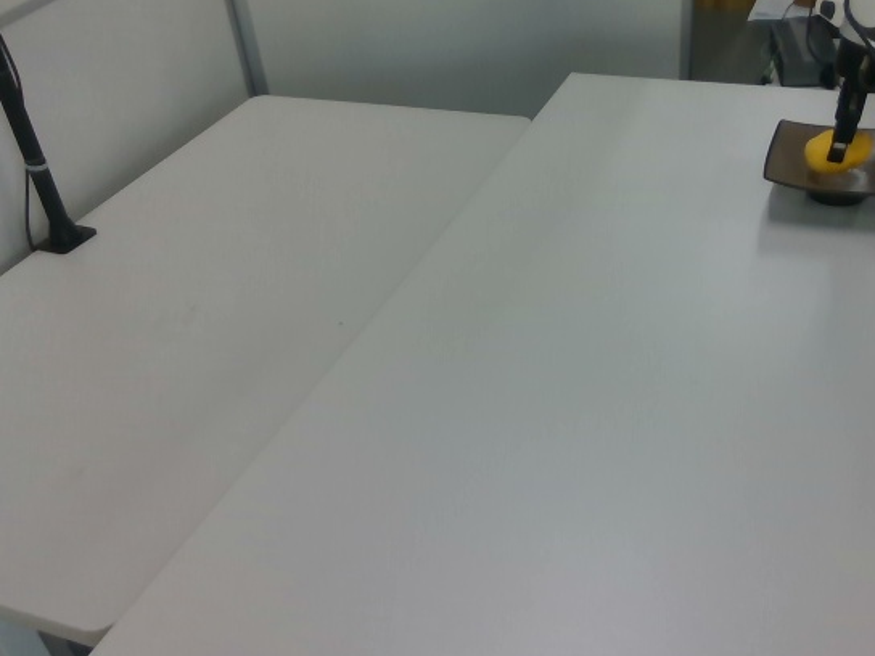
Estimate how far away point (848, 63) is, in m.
1.330
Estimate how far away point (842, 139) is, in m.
1.373
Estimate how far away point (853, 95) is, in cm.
135.1
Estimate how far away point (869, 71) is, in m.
1.324
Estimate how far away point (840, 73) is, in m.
1.347
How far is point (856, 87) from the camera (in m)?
1.342
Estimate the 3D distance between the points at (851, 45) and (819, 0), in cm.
8.3
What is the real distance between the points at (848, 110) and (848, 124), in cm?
2.3
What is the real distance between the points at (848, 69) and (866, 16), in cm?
18.0
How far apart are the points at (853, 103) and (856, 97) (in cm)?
1.6
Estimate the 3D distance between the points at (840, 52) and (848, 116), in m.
0.088
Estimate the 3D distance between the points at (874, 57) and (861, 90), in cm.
5.0
